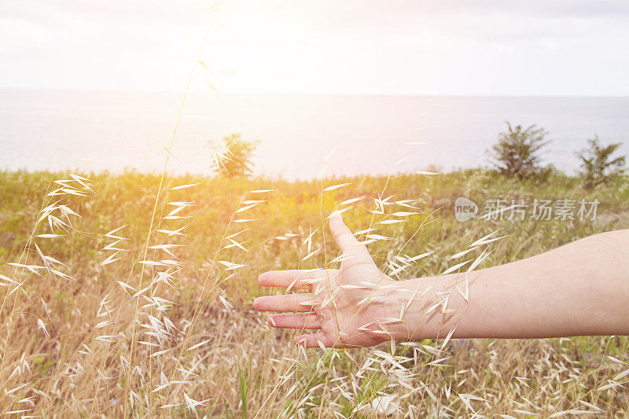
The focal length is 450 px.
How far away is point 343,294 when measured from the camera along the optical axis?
1.76m

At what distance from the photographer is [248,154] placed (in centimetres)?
445

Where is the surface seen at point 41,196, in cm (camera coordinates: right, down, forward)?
(-308, -15, 502)

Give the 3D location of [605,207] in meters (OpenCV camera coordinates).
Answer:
(4.23, -0.02, 6.48)

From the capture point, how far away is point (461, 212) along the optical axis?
552 cm

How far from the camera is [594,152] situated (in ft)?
26.7

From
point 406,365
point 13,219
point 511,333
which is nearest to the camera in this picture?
point 511,333

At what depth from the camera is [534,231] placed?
4742mm

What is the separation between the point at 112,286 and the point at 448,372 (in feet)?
7.48

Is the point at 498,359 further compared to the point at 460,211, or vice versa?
the point at 460,211

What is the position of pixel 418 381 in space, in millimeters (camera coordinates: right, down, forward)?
(554, 915, 2369)

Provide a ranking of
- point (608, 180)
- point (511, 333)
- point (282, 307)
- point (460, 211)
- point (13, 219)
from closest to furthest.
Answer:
1. point (511, 333)
2. point (282, 307)
3. point (13, 219)
4. point (460, 211)
5. point (608, 180)

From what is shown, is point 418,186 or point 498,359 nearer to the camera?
point 498,359

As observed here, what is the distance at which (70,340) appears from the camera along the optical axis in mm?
2699

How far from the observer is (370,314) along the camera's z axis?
5.73ft

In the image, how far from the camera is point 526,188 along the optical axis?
7.27 m

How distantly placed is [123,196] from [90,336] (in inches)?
106

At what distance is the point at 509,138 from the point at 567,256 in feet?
23.7

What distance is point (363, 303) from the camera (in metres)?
1.45

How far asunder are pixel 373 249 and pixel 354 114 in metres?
60.4

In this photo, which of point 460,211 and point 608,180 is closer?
point 460,211

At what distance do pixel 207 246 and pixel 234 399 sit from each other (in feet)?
6.70

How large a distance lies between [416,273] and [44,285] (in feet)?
8.89
